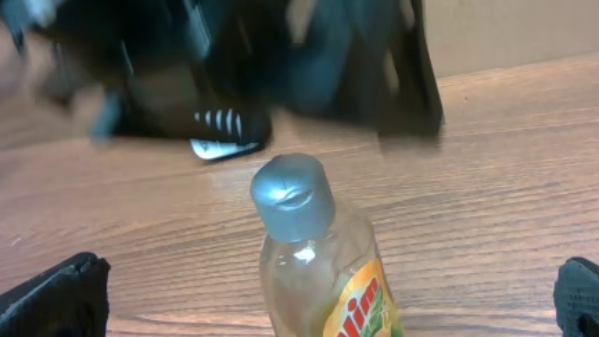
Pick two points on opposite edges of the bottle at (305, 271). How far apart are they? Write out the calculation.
True size ~ 5.2 cm
Edges: (263, 285), (375, 250)
Size in pixels = sqrt((375 - 263)**2 + (285 - 250)**2) = 117 px
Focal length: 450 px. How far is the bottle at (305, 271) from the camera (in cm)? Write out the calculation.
Depth = focal length * true size / size in pixels = 450 * 5.2 / 117 = 20.0 cm
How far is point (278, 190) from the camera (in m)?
0.176
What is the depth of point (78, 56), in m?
0.120
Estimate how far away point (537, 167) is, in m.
0.397
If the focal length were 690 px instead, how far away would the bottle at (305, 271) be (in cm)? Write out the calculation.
Depth = focal length * true size / size in pixels = 690 * 5.2 / 117 = 30.7 cm
